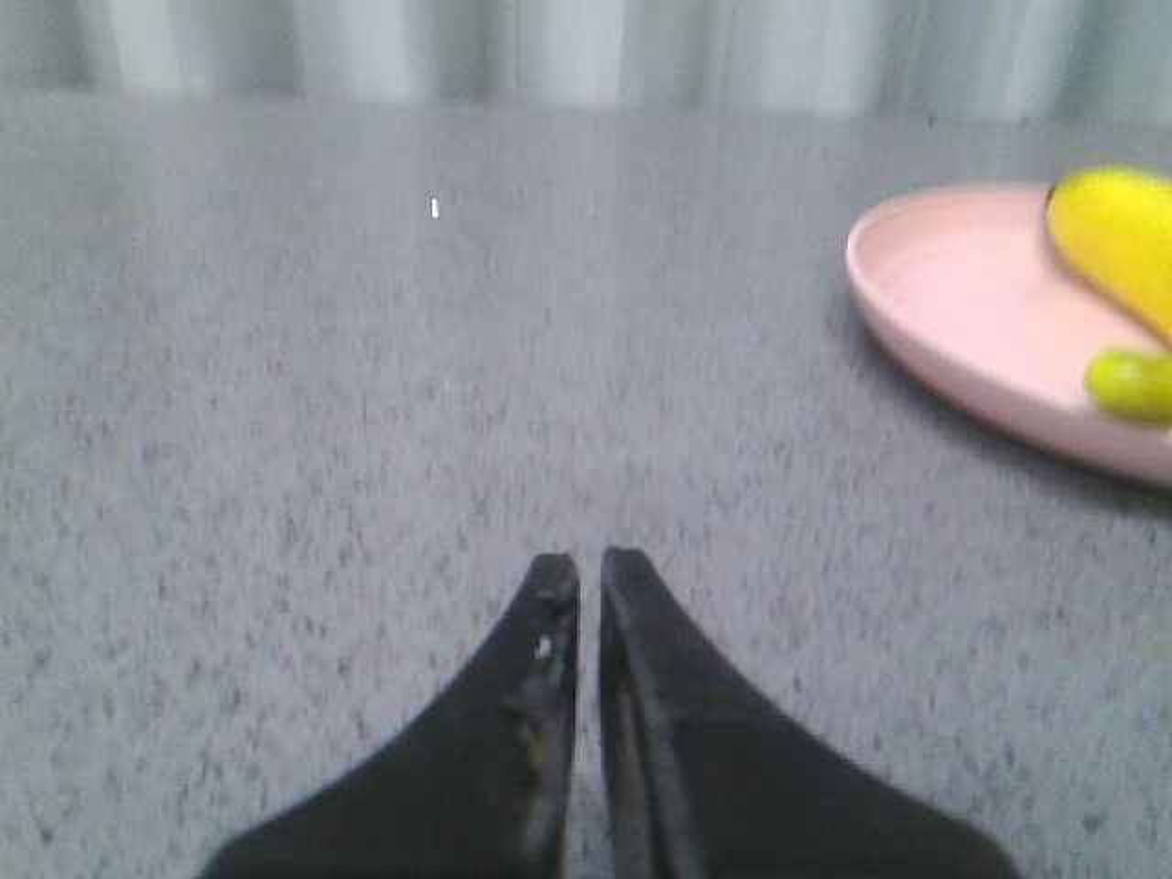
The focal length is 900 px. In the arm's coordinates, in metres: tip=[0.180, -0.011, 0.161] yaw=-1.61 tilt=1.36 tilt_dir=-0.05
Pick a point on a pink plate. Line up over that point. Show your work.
Pink plate: at (965, 293)
Spot straight below the gripper: below the image
Offset right in the image ≈ 0.151 m
Offset up in the image ≈ 0.233 m
Image right, in the arm's axes = (cos(yaw), sin(yaw)) = (cos(-1.61), sin(-1.61)) = (-0.039, -0.999)
Image up, in the arm's axes = (-sin(yaw), cos(yaw)) = (0.999, -0.039)
Move = offset right · image right + offset up · image up = 0.151 · (-0.039, -0.999) + 0.233 · (0.999, -0.039) = (0.227, -0.160) m
Target = tip + move = (0.180, -0.011) + (0.227, -0.160) = (0.407, -0.171) m
Distance to move = √(0.227² + (-0.160)²) = 0.278 m
Lined up before moving (within 0.02 m)? 0.278 ≥ 0.02, so no
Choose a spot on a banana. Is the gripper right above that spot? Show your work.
Banana: at (1108, 215)
Spot straight below the gripper: below the image
Offset right in the image ≈ 0.193 m
Offset up in the image ≈ 0.234 m
Image right, in the arm's axes = (cos(yaw), sin(yaw)) = (cos(-1.61), sin(-1.61)) = (-0.039, -0.999)
Image up, in the arm's axes = (-sin(yaw), cos(yaw)) = (0.999, -0.039)
Move = offset right · image right + offset up · image up = 0.193 · (-0.039, -0.999) + 0.234 · (0.999, -0.039) = (0.226, -0.202) m
Target = tip + move = (0.180, -0.011) + (0.226, -0.202) = (0.406, -0.213) m
Distance to move = √(0.226² + (-0.202)²) = 0.303 m
Lined up (within 0.02 m)? 0.303 ≥ 0.02, so no
